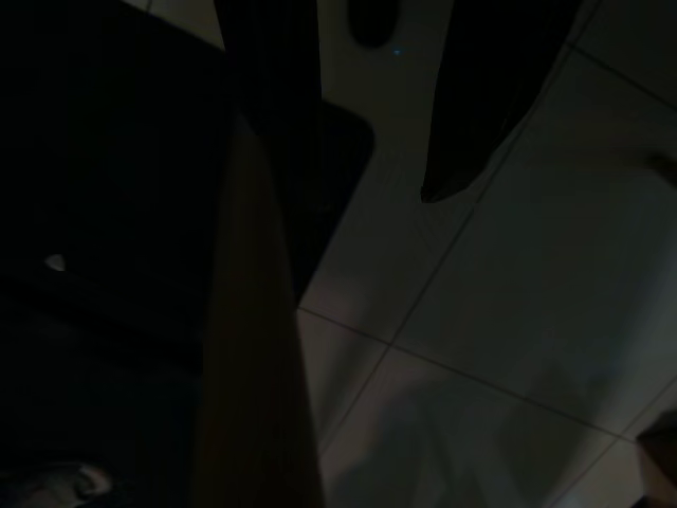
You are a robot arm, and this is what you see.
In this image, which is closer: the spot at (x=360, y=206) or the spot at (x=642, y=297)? The spot at (x=360, y=206)
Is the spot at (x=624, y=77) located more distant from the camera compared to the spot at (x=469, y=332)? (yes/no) No
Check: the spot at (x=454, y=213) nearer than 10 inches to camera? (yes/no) No
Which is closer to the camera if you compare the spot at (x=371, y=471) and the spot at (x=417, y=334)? The spot at (x=417, y=334)
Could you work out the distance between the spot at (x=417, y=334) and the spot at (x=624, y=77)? 21.1 inches
